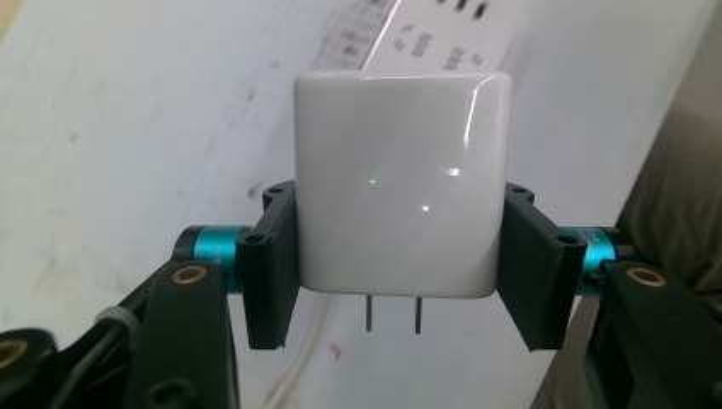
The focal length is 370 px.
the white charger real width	5 cm.
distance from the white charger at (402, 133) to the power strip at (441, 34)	21 cm.
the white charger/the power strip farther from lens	The power strip.
